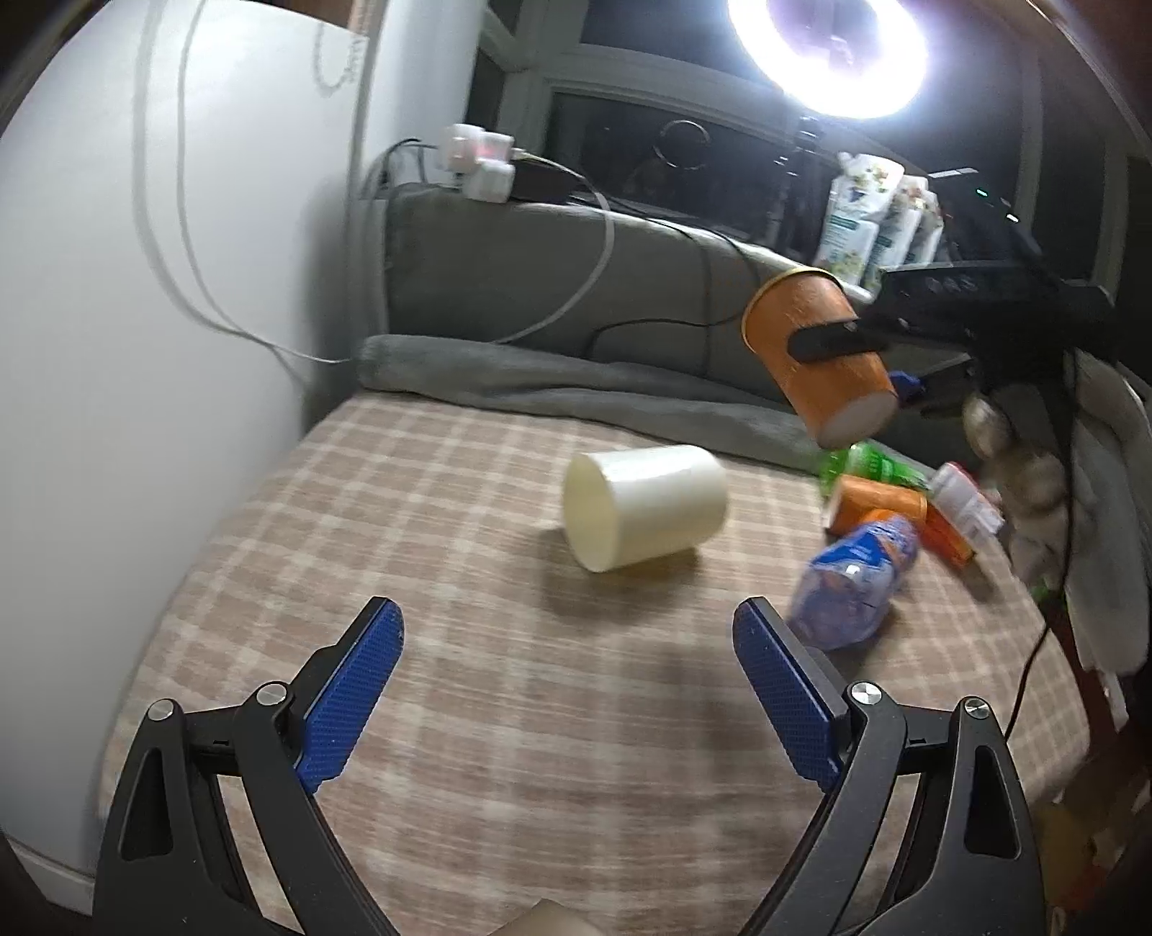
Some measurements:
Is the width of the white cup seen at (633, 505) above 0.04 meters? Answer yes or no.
yes
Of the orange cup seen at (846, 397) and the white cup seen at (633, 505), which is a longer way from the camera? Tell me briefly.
It's the white cup.
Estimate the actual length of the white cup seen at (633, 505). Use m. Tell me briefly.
I'd say 0.108 meters.
